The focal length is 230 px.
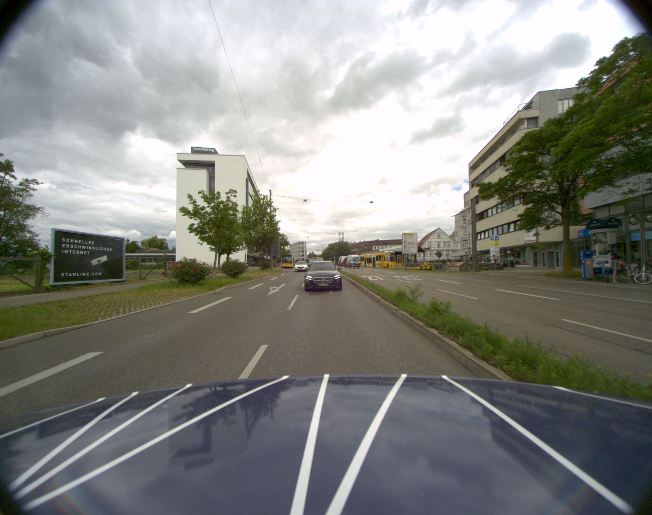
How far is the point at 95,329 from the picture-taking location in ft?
19.6

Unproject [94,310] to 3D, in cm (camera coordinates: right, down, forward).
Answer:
(-816, 176, 804)

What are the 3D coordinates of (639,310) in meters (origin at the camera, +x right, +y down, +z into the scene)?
(10.08, 1.62, 7.41)

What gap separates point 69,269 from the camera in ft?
39.3

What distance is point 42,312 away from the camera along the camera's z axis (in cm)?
763

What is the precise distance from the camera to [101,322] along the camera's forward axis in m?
6.59

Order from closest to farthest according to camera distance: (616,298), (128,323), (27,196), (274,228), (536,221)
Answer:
(128,323) → (616,298) → (536,221) → (274,228) → (27,196)

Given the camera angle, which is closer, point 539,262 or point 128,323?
point 128,323

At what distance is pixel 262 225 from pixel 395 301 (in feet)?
74.3

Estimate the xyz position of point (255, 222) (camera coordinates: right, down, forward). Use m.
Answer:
(-8.89, -4.69, 28.39)

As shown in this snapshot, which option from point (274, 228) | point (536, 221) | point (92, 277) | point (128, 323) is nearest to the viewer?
point (128, 323)

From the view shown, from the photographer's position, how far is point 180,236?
46.9 metres

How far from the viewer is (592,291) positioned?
1138 cm

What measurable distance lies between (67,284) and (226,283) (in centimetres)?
758

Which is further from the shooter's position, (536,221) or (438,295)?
(536,221)

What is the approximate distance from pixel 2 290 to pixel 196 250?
35946 mm

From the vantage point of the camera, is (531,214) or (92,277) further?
(531,214)

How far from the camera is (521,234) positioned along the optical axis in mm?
33368

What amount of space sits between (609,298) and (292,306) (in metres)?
13.6

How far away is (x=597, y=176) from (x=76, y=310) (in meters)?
25.0

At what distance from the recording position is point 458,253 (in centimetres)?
5805

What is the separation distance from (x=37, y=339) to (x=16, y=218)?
1499 inches

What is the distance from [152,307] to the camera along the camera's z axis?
8541mm
